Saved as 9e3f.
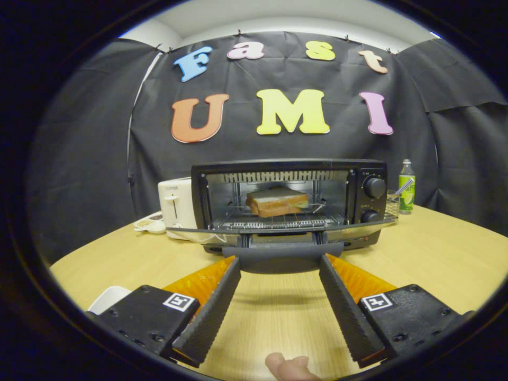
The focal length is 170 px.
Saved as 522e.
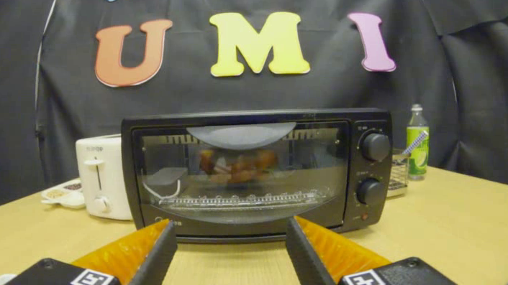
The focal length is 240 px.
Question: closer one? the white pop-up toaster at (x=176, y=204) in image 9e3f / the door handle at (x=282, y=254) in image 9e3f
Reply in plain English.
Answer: Looking at the white pop-up toaster at (x=176, y=204) in image 9e3f and the door handle at (x=282, y=254) in image 9e3f, the camera sits closer to the door handle.

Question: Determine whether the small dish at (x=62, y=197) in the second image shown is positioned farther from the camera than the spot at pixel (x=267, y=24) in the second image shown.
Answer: Nope

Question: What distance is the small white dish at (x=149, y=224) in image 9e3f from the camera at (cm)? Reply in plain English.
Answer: The estimated depth of the small white dish at (x=149, y=224) in image 9e3f from the camera is 45.7 cm.

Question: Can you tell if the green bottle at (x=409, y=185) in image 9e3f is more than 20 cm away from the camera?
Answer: Yep

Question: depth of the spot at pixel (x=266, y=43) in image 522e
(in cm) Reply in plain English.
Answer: The distance between the lens and the spot at pixel (x=266, y=43) in image 522e is 81.0 cm.

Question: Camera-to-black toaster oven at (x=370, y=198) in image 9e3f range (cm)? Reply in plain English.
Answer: The black toaster oven at (x=370, y=198) in image 9e3f has a depth from the camera of 24.9 cm.

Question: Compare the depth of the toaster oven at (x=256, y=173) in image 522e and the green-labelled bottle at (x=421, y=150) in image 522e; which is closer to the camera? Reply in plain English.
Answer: Of the toaster oven at (x=256, y=173) in image 522e and the green-labelled bottle at (x=421, y=150) in image 522e, the shallower in depth is the toaster oven.

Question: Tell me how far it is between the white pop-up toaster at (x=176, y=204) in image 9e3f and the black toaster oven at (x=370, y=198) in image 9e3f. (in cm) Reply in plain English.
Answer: Measured point to point, the white pop-up toaster at (x=176, y=204) in image 9e3f and the black toaster oven at (x=370, y=198) in image 9e3f are 40.6 cm apart.

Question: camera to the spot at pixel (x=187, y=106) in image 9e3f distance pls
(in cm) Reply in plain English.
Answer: The spot at pixel (x=187, y=106) in image 9e3f sits 84.1 cm from the camera.

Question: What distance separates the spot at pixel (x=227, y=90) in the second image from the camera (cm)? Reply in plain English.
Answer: The estimated depth of the spot at pixel (x=227, y=90) in the second image from the camera is 78.8 cm.

